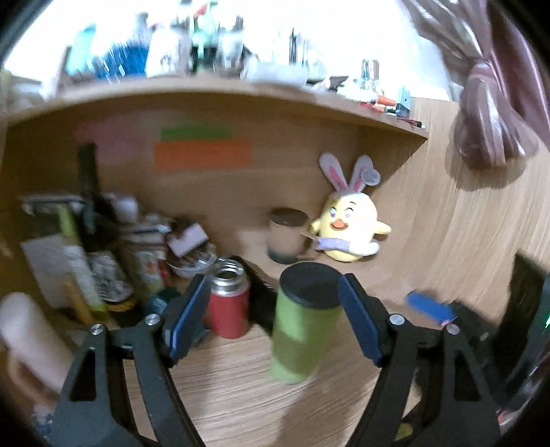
Input: From where this photo was taken, how far away is the spot at pixel (244, 59)? [m] Roughly is fine.
Output: roughly 0.27 m
Input: What depth would a depth sensor at the camera report for the spot at pixel (364, 215)? [m] Roughly is fine.
Output: roughly 0.47 m
Input: Which of these two is further from the camera: the spot at pixel (312, 309), the spot at pixel (355, 344)?
Output: the spot at pixel (355, 344)
Input: 0.8 m: is the spot at pixel (201, 246) farther than that from the camera?
Output: nope
Input: Say the depth of the spot at pixel (442, 200). [m] Roughly is fine.
Output: roughly 0.35 m
Input: how far the spot at pixel (364, 215) from the spot at pixel (201, 246)
[m] Roughly is fine.
Output: roughly 0.38 m
Input: Camera-to-spot at pixel (435, 134) range? [m] Roughly is fine.
Output: roughly 0.33 m
Input: Judging from the image, how far is the spot at pixel (312, 309) from the spot at pixel (355, 344)? [m] Roughly is fine.
Output: roughly 0.23 m
